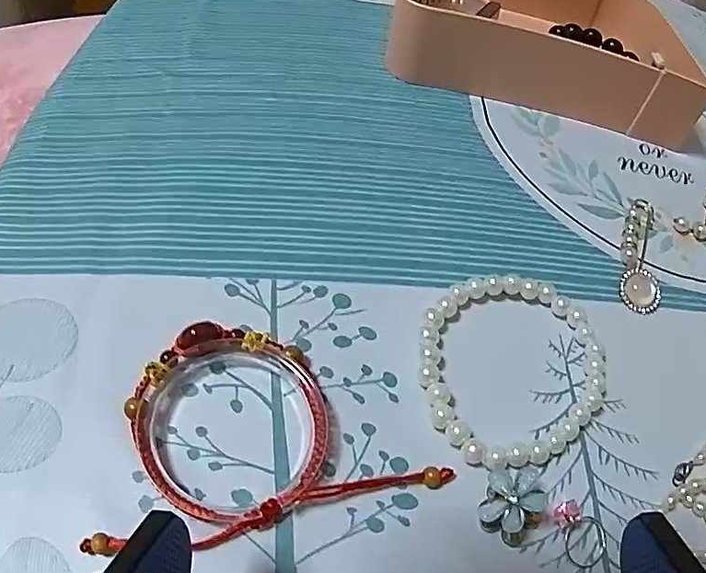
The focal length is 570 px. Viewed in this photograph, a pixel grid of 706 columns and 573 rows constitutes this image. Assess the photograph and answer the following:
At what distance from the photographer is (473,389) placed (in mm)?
182

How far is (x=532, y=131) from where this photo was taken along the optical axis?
0.273m

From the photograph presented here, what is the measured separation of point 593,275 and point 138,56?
0.838 feet

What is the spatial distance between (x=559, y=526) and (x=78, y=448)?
15.2 centimetres

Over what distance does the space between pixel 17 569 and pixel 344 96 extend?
0.242 meters

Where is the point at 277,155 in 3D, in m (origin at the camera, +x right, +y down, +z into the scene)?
(-0.033, -0.056, 0.238)

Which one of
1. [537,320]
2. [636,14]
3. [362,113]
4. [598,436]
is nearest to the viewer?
[598,436]

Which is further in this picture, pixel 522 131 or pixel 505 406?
pixel 522 131

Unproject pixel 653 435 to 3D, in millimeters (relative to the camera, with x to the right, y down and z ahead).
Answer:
(109, 52, 179)

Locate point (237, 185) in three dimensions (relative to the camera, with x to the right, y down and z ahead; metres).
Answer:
(-0.047, -0.042, 0.225)

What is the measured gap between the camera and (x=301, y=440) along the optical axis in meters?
0.166

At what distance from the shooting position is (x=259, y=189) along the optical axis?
8.86 inches

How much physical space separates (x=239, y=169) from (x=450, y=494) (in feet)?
0.499

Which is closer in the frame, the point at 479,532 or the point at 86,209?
the point at 479,532

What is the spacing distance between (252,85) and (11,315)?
15.6cm

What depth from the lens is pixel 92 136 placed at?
23.8 centimetres

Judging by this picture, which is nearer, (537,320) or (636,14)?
(537,320)

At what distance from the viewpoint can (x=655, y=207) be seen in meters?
0.254

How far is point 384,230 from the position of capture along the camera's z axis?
0.218m

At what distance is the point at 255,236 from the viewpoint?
0.690ft

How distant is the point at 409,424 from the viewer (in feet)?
0.567

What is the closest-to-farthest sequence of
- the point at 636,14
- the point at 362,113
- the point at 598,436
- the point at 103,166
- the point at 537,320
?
the point at 598,436 < the point at 537,320 < the point at 103,166 < the point at 362,113 < the point at 636,14

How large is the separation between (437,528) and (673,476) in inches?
3.58
